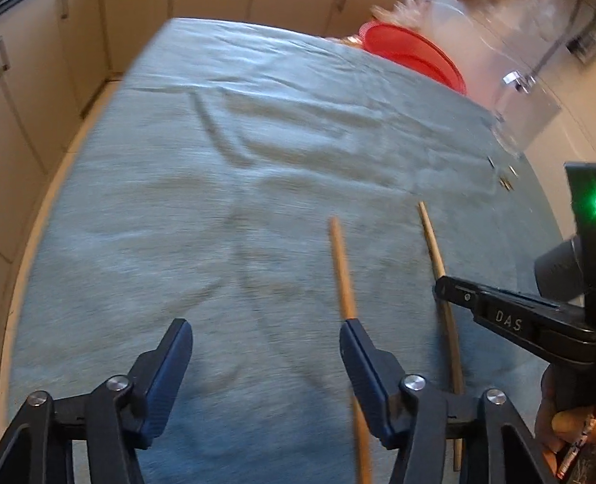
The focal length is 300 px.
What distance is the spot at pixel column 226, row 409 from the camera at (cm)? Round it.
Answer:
14
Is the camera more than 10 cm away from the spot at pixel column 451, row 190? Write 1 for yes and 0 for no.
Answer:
1
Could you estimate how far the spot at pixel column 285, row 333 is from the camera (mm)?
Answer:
176
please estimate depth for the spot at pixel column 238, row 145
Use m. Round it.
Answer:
0.24
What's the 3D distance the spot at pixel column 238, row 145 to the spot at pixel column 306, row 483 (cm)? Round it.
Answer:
26
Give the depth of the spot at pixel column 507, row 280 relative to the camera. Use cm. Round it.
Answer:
27
